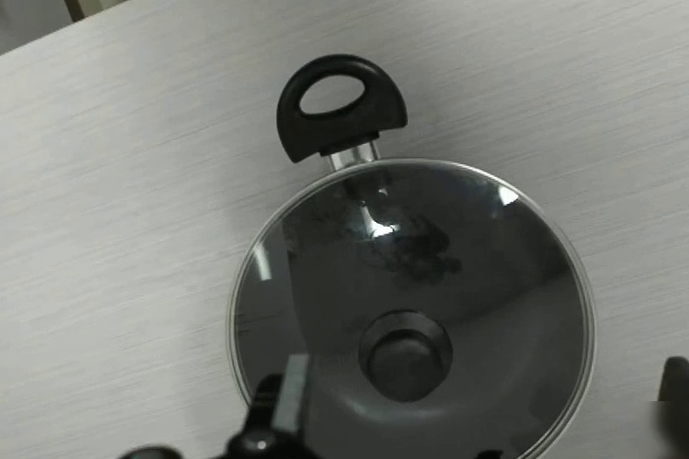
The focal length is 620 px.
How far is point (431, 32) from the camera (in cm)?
47.9
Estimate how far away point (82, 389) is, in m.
0.600
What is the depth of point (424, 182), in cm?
40.1
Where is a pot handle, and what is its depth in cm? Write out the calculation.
Pixel: (328, 133)
Opposite edges: (276, 122), (394, 83)
Apparent size = sqrt((394 - 276)^2 + (122 - 83)^2) = 124 px
True size ≈ 8.0 cm
Depth = focal length * true size / apparent size = 620 * 8.0 / 124 = 40.0 cm
